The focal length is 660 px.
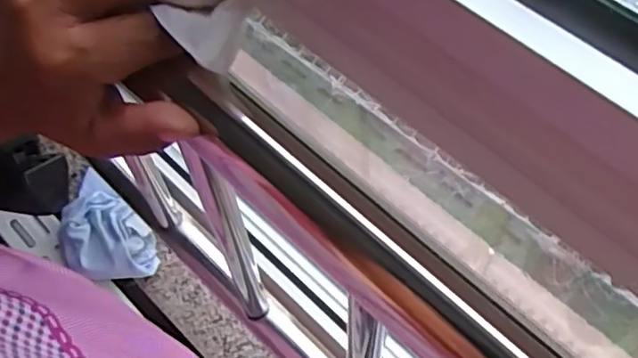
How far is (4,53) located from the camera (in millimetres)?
283

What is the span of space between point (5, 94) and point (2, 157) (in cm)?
7.0

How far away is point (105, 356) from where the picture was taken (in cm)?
33.5

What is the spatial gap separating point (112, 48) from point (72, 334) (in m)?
0.15

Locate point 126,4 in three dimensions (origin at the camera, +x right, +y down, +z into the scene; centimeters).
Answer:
(-7.9, -7.2, 27.1)

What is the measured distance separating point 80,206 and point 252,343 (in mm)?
248

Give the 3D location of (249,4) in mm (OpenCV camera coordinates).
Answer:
(-28, -70, 264)

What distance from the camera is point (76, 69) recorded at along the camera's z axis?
0.876 ft

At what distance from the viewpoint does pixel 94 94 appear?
0.28 m

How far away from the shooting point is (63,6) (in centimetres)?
26.4

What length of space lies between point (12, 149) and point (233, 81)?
14.7cm

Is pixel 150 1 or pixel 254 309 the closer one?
pixel 150 1

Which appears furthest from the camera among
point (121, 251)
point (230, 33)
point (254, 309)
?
point (121, 251)

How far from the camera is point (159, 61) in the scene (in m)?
0.29

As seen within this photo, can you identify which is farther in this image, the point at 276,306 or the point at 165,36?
the point at 276,306

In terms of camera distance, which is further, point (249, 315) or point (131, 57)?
point (249, 315)

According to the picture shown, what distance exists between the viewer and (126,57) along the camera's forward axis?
270mm

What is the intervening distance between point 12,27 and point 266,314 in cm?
39.0

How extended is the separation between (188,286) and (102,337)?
406 millimetres

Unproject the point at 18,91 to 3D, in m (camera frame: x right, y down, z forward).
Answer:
(-0.134, -0.039, 0.293)

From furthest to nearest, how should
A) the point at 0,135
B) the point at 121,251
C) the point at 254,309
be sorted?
the point at 121,251, the point at 254,309, the point at 0,135

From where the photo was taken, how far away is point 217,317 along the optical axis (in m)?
0.74

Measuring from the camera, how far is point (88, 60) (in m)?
0.27
